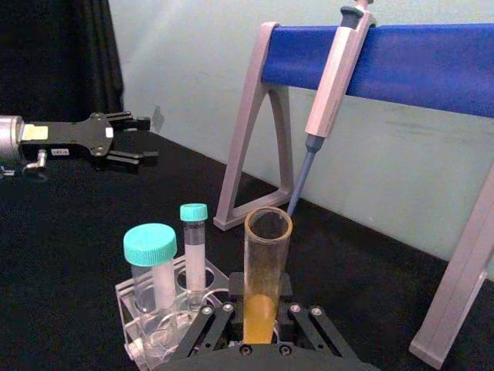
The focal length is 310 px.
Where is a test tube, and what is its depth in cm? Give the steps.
Position in the image: (193, 212)
Edges: (193, 203), (193, 310)
Apparent span = 310 - 203 = 107 px
Real span ≈ 8.4 cm
Distance = focal length · real span / apparent span = 310 · 8.4 / 107 = 24.3 cm
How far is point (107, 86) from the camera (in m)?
0.915
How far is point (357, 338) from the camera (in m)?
0.278
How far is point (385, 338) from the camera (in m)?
0.279
